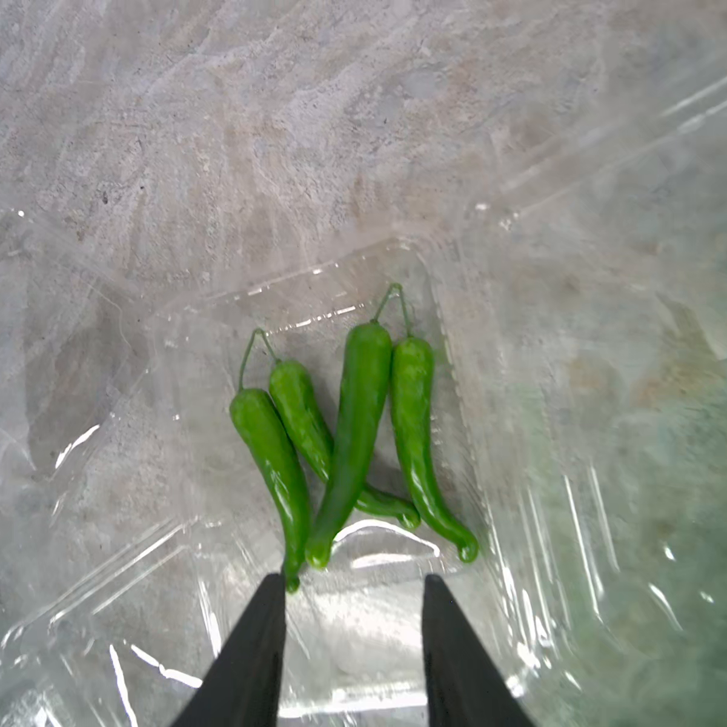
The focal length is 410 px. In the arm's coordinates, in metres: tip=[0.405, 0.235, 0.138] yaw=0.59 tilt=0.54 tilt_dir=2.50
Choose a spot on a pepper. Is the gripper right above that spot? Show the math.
Pepper: pixel (258, 425)
Where the gripper would land: (410, 484)
Offset right in the image ≈ -0.074 m
Offset up in the image ≈ 0.026 m
Image right, in the arm's axes = (cos(yaw), sin(yaw)) = (cos(0.59), sin(0.59)) = (0.831, 0.556)
Image up, in the arm's axes = (-sin(yaw), cos(yaw)) = (-0.556, 0.831)
Move = offset right · image right + offset up · image up = -0.074 · (0.831, 0.556) + 0.026 · (-0.556, 0.831) = (-0.076, -0.020) m
New position = tip + move = (0.405, 0.235) + (-0.076, -0.020) = (0.329, 0.215) m
Distance to move = √((-0.076)² + (-0.020)²) = 0.079 m
Lined up (within 0.02 m)? 0.079 ≥ 0.02, so no
